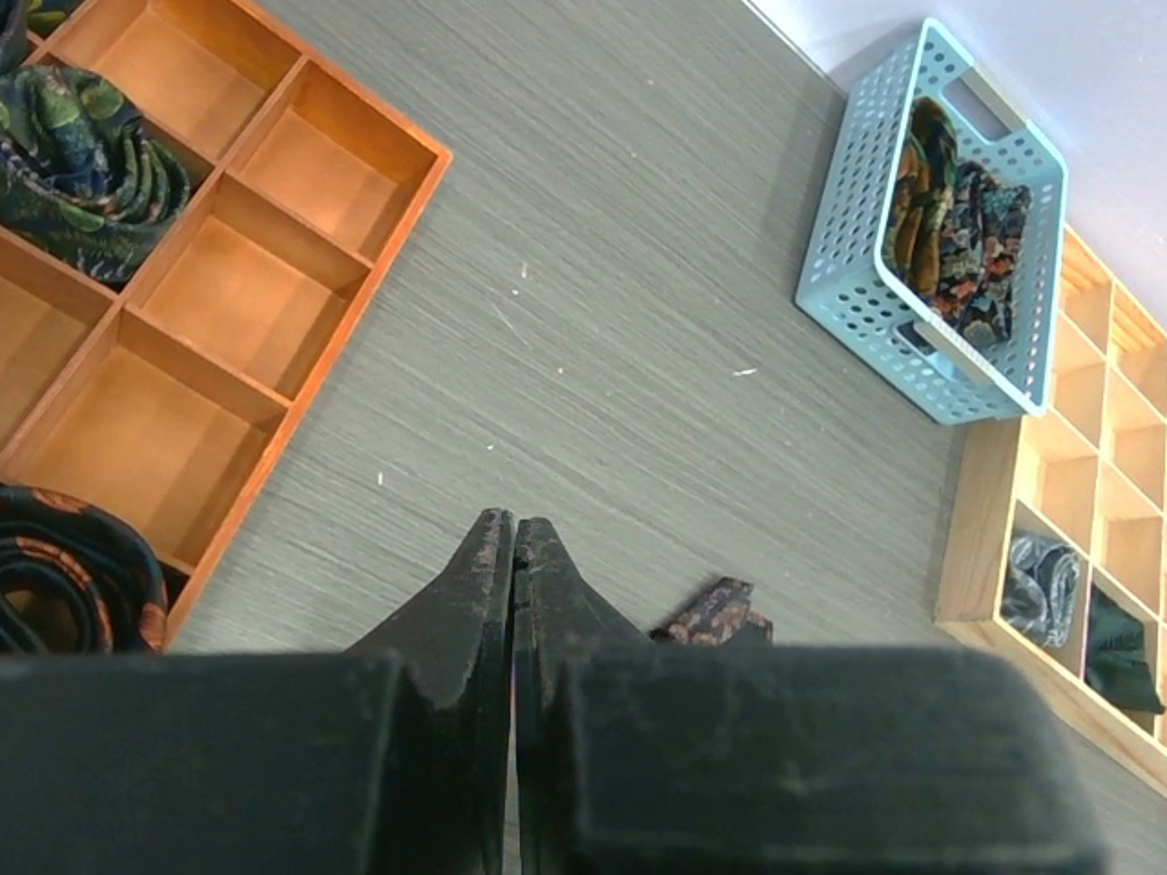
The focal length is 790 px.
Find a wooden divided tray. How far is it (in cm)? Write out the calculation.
Position in the image: (1133, 474)
Edge pixels: (1096, 258), (1112, 756)
Size in the image = sqrt((1112 - 1096)**2 + (756 - 258)**2) = 498 px
Physical size ~ 47.5 cm
Depth = focal length * physical size / size in the image = 790 * 47.5 / 498 = 75.4 cm
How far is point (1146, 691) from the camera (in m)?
0.62
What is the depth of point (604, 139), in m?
0.55
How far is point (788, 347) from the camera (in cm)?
60.0
